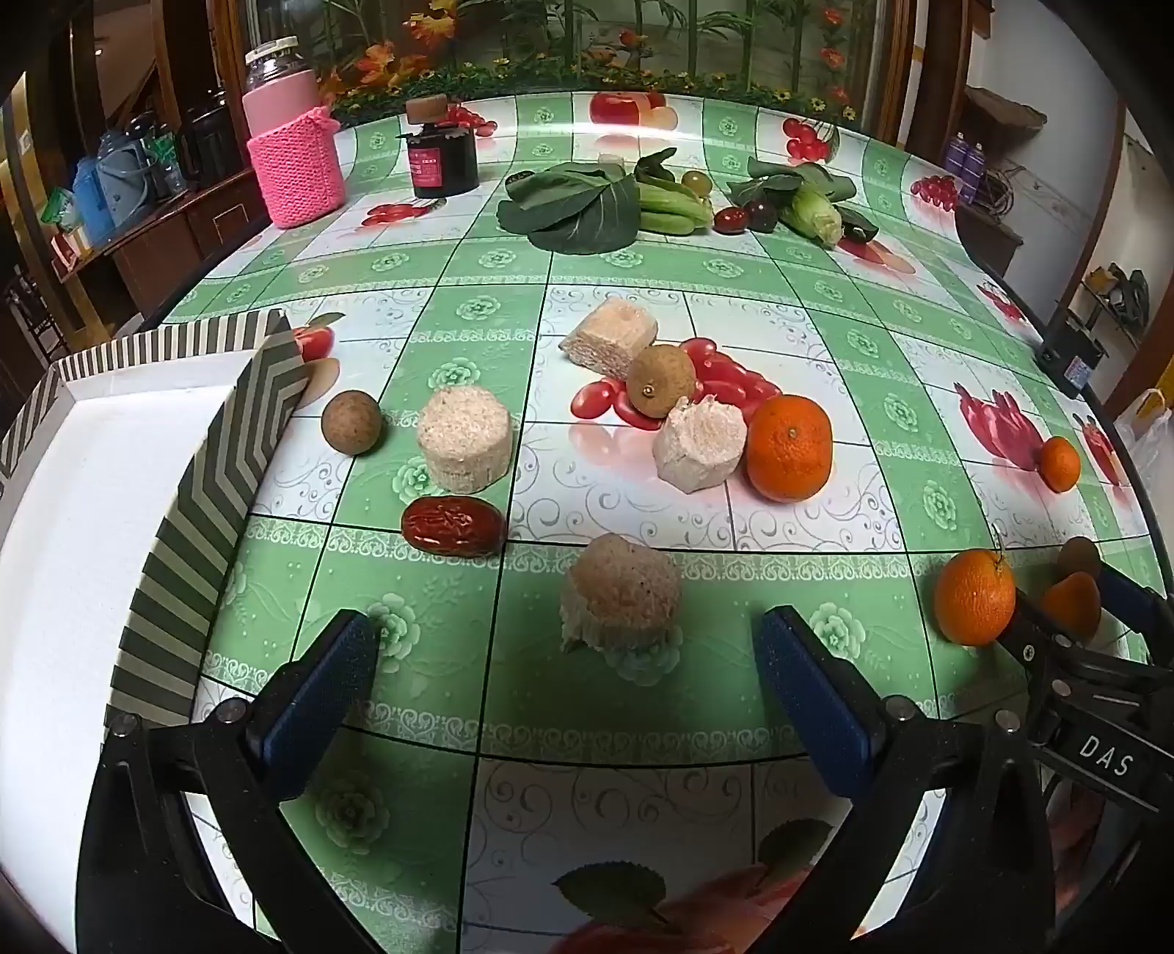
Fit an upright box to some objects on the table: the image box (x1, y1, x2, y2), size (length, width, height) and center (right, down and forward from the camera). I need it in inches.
1. beige yam chunk: [561, 534, 681, 650]; [1.0, 1.0, 0.7]; [0.3, 1.2, 4.3] in
2. red date: [401, 495, 505, 558]; [1.1, 0.5, 0.6]; [-1.4, 0.6, 4.6] in
3. beige yam chunk: [652, 396, 747, 493]; [1.0, 0.9, 0.7]; [1.4, -0.3, 5.4] in

